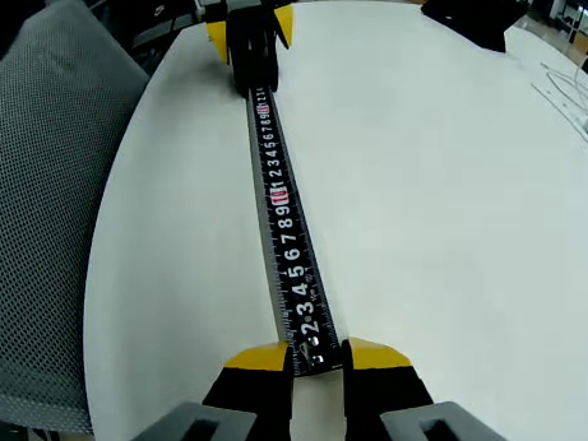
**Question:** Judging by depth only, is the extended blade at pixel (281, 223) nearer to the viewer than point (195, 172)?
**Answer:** yes

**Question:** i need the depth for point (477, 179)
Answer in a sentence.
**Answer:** Point (477, 179) sits about 0.175 meters away.

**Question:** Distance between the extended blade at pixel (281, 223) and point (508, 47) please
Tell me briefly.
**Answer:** Straight line: 0.638 meters.

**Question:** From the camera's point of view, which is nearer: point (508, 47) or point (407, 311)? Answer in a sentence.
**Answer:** Point (407, 311) is closest.

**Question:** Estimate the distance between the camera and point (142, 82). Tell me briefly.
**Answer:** Depth: 0.319 meters.

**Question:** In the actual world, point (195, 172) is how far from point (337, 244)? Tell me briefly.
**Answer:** Just about 0.123 meters.

